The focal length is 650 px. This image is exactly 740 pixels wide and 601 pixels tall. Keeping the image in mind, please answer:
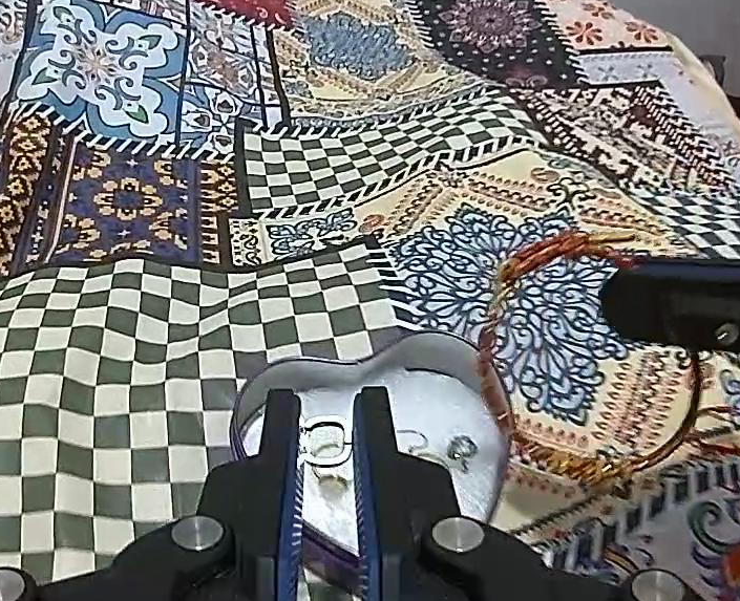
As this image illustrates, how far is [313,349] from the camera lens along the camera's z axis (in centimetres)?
27.7

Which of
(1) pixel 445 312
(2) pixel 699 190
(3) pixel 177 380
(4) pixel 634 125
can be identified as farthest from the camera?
(4) pixel 634 125

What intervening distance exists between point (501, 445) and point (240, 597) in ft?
0.543

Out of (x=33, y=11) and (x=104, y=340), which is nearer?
(x=104, y=340)

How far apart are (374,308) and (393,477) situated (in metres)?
0.194

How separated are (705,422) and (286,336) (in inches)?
7.12

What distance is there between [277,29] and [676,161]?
38.9cm

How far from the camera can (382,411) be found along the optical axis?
11.5 cm

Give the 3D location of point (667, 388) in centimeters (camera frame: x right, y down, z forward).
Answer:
(12.5, 3.9, 25.1)

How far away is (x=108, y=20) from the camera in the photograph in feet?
1.421

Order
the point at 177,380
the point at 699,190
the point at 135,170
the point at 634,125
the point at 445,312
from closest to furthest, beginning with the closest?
the point at 177,380 → the point at 445,312 → the point at 135,170 → the point at 699,190 → the point at 634,125

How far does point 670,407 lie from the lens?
9.55 inches

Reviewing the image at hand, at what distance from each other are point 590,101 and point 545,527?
0.477 metres

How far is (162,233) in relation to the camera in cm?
34.0

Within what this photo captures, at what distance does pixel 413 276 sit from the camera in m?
0.303

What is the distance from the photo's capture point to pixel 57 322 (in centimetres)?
26.0

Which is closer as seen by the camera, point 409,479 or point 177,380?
point 409,479

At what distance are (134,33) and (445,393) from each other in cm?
37.3

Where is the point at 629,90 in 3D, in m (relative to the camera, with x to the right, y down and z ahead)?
(0.268, -0.208, 0.596)

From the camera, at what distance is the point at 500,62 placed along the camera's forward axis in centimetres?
61.3

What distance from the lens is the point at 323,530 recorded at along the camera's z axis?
0.200m

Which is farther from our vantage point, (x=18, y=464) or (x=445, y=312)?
(x=445, y=312)

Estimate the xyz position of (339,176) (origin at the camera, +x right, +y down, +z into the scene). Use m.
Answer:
(-0.020, -0.081, 0.417)
